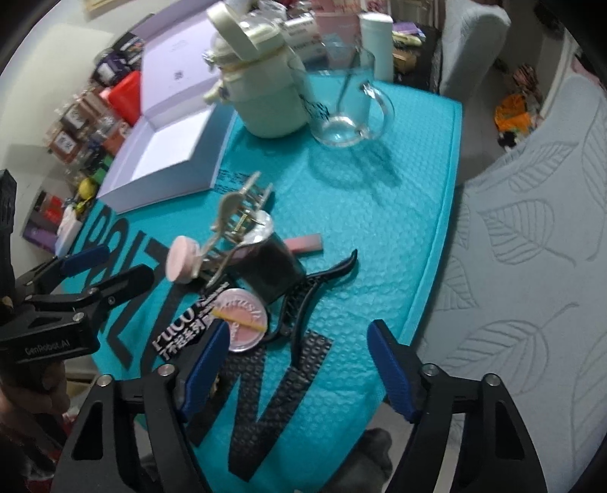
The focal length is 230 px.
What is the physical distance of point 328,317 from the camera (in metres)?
0.194

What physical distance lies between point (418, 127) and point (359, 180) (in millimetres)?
126

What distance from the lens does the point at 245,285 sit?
0.695 feet

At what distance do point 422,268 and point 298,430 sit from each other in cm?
17.9

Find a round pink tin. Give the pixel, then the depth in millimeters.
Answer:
(241,322), 191 millimeters

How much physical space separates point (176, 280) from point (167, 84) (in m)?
0.406

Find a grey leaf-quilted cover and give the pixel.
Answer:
[531, 266]

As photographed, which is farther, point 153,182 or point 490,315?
point 153,182

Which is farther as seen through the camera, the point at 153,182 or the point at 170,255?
the point at 153,182

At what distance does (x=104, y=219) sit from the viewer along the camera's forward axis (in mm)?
340

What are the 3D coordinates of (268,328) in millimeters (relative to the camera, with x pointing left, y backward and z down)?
(27, -197, 61)

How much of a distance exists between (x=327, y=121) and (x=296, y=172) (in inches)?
2.77

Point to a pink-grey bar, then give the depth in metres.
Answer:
(304,243), 0.212 metres

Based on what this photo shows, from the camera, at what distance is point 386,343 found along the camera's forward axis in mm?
91

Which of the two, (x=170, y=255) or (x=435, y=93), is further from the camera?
(x=435, y=93)

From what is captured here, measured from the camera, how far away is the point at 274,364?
19.0 cm

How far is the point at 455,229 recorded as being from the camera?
12.01 inches

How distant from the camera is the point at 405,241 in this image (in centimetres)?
19.9

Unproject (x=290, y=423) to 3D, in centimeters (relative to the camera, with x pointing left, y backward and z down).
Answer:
(0.7, -16.5, 14.3)

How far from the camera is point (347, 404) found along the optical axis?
0.532 feet
